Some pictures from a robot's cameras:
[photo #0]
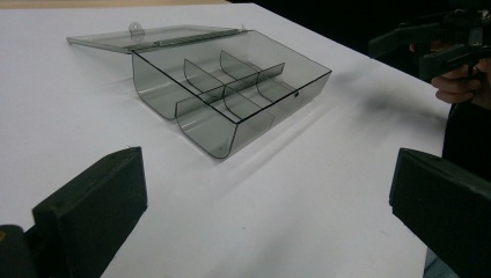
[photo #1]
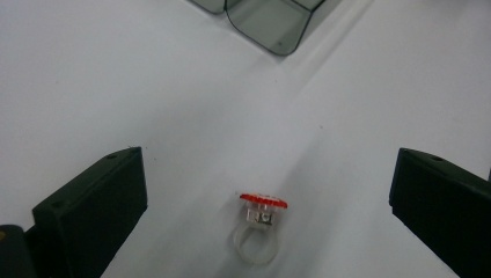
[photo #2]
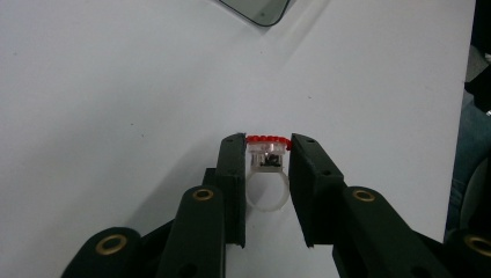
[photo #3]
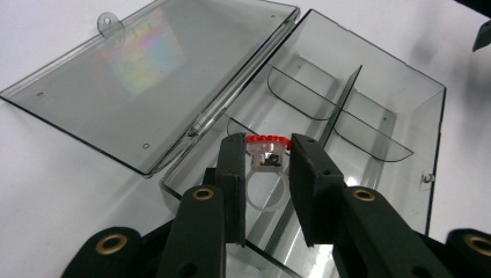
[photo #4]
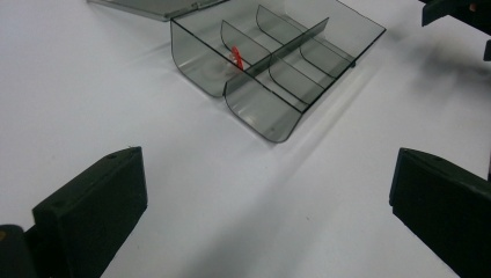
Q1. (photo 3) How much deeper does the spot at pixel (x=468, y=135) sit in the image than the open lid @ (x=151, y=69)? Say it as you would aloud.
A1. Two inches

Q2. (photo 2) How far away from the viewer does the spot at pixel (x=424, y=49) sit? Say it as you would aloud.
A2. Nine inches

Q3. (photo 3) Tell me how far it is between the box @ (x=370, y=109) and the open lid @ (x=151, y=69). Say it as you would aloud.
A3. Eight inches

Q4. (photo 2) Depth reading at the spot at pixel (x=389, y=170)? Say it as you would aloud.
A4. Six inches

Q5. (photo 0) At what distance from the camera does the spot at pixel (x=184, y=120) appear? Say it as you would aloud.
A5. Eight inches

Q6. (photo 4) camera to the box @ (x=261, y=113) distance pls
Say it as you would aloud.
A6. Seven inches

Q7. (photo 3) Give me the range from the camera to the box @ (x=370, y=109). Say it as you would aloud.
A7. Nine inches

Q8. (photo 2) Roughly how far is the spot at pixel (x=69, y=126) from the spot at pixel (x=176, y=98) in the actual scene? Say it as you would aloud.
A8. Two inches

